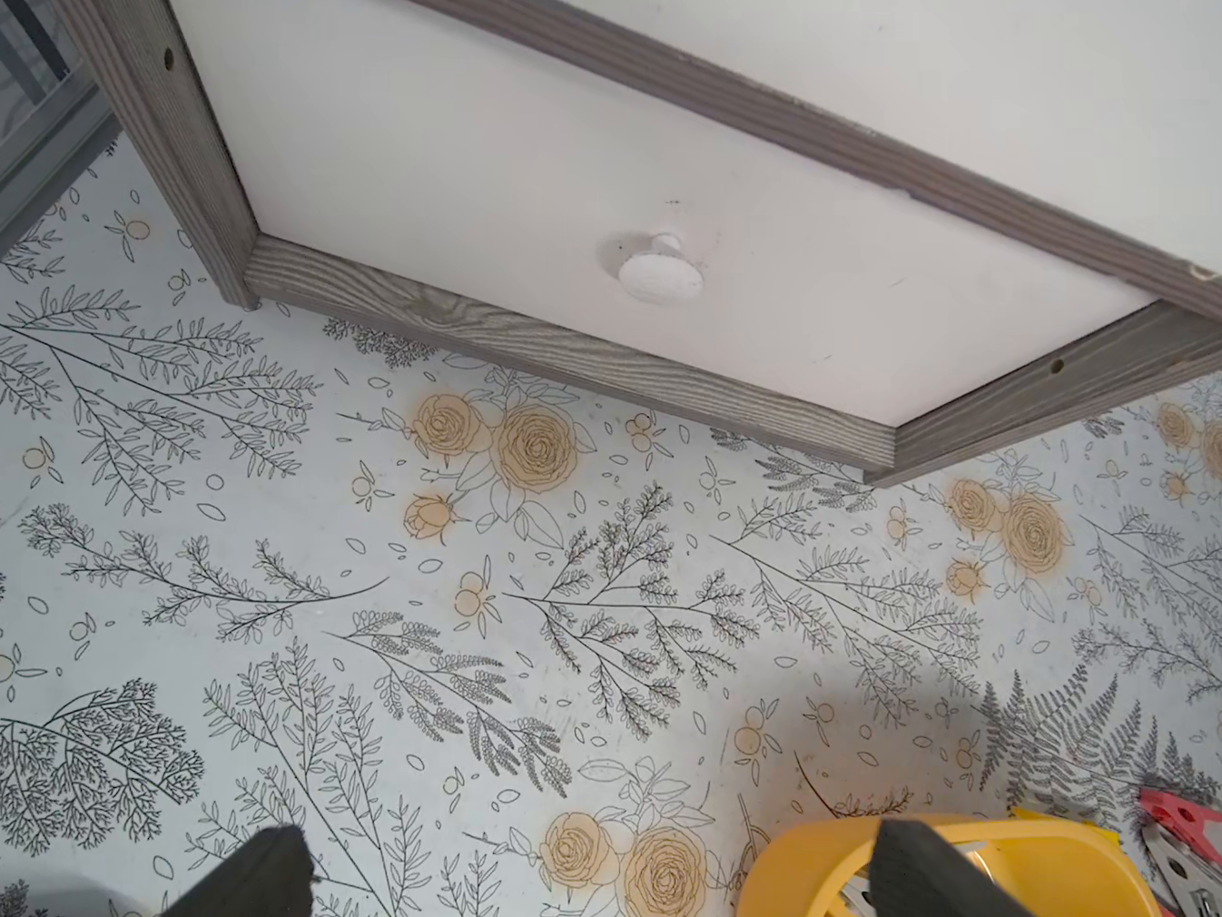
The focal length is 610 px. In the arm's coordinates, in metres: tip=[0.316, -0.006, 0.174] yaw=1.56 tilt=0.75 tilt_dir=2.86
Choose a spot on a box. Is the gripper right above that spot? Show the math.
Box: at (773, 905)
Spot straight below the gripper: (485, 734)
Offset right in the picture ≈ 0.105 m
Offset up in the picture ≈ -0.055 m
Picture right, in the arm's axes = (cos(yaw), sin(yaw)) = (cos(1.56), sin(1.56)) = (0.011, 1.000)
Picture up, in the arm's axes = (-sin(yaw), cos(yaw)) = (-1.000, 0.011)
Move = offset right × picture right + offset up × picture up = 0.105 × (0.011, 1.000) + (-0.055) × (-1.000, 0.011) = (0.056, 0.104) m
New position = tip + move = (0.316, -0.006) + (0.056, 0.104) = (0.372, 0.098) m
Distance to move = √(0.056² + 0.104²) = 0.118 m
Lined up (within 0.02 m)? 0.118 ≥ 0.02, so no
